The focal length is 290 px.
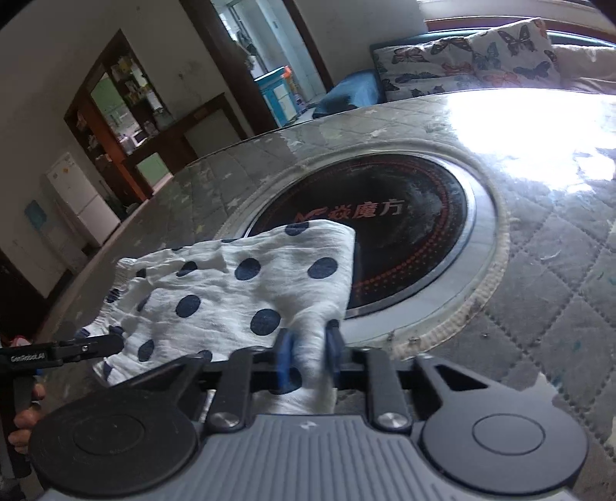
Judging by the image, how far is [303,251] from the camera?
0.695 ft

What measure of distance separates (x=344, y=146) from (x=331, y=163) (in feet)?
0.146

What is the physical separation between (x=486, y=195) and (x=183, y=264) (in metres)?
0.273

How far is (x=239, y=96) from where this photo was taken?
6.908ft

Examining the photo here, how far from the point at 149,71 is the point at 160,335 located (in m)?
3.055

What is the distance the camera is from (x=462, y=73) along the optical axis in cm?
113.7

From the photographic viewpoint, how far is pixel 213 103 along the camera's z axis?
6.623ft

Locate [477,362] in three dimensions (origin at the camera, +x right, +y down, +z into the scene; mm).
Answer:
(87, 49, 124)

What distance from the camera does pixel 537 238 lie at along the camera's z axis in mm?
153

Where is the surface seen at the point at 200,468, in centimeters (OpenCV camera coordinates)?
(-2.1, 3.8, 4.2)

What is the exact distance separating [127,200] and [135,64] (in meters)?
2.331

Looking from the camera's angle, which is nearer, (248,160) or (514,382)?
(514,382)

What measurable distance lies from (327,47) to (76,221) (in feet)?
12.514

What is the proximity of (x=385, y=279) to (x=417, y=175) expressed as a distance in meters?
0.135

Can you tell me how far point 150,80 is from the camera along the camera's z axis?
208.1 cm

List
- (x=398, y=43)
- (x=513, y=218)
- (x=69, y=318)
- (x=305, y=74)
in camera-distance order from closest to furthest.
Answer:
(x=513, y=218)
(x=69, y=318)
(x=398, y=43)
(x=305, y=74)

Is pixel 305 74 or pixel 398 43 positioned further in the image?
pixel 305 74

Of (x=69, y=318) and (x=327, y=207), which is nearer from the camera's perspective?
(x=327, y=207)

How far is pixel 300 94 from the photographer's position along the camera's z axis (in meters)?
3.518

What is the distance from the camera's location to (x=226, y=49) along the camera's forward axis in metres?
1.812

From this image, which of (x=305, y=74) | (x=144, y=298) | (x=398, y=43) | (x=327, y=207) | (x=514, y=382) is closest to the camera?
(x=514, y=382)

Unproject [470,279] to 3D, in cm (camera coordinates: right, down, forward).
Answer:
(10.2, 0.7, 16.0)

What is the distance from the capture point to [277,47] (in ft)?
10.633
